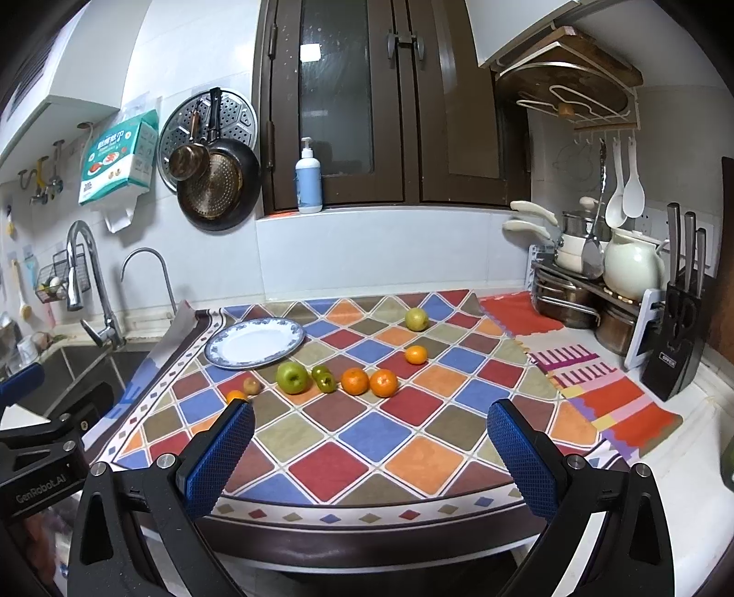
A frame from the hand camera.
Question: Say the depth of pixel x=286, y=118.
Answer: Depth: 57.0 centimeters.

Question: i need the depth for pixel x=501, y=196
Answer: Roughly 70.1 centimeters.

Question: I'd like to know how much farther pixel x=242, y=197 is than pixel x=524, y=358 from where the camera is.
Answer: Pixel x=242, y=197 is farther by 9.2 centimeters.

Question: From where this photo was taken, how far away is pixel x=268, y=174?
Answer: 62.3 centimeters.

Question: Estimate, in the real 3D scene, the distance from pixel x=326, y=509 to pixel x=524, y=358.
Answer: Best guess: 41.2 centimeters.

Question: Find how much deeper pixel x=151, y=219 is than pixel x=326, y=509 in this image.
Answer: It's 32.6 centimeters deeper.

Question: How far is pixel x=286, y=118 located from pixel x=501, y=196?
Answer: They're about 62.5 centimeters apart.

